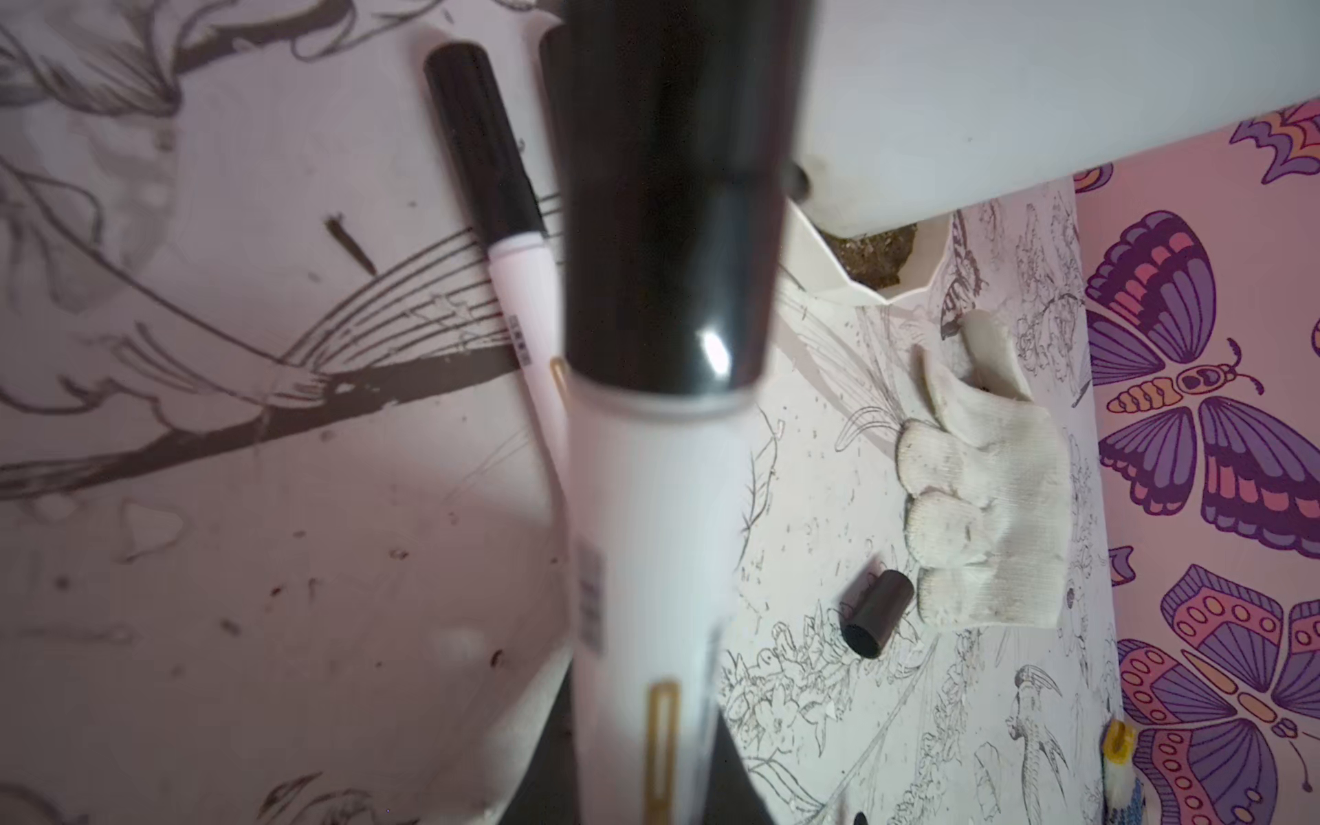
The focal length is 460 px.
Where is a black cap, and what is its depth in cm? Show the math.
Location: (465, 93)
Opposite edges: (450, 153), (512, 132)
Span in the image = √((512 − 450)² + (153 − 132)²) = 65 px
Physical span ≈ 1.3 cm
Distance from the camera = focal length × physical span ÷ span in the image = 460 × 1.3 ÷ 65 = 9.2 cm
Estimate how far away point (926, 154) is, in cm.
12.6
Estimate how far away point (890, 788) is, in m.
0.183
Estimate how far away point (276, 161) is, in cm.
7.8
